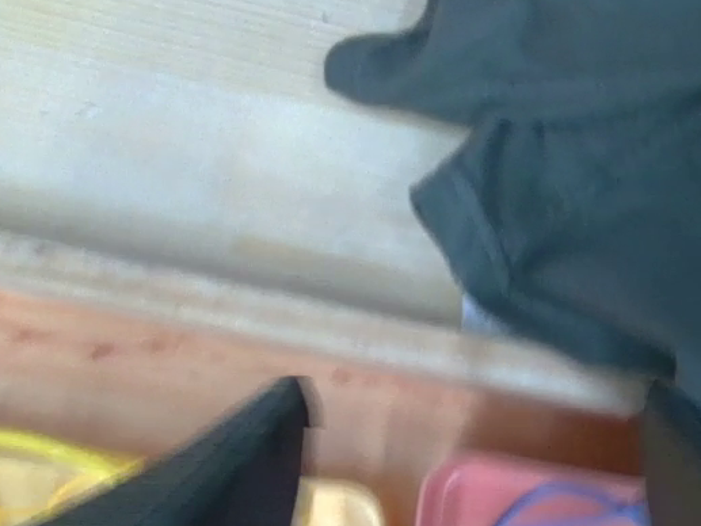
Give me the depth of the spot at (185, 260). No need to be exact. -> 36 centimetres
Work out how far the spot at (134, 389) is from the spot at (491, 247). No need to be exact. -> 16 centimetres
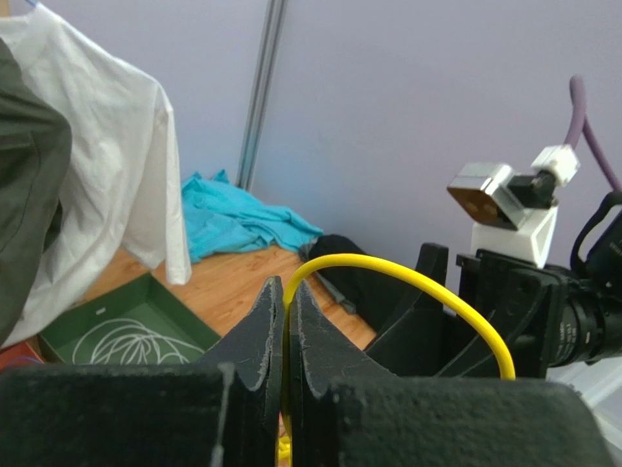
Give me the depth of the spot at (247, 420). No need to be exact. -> 4 centimetres
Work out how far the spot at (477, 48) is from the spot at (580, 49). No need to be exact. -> 14 centimetres
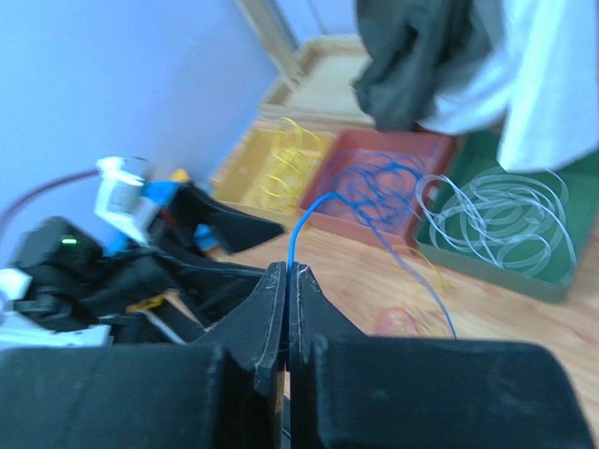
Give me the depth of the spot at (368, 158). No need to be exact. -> 74 centimetres
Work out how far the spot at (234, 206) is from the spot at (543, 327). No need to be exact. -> 52 centimetres
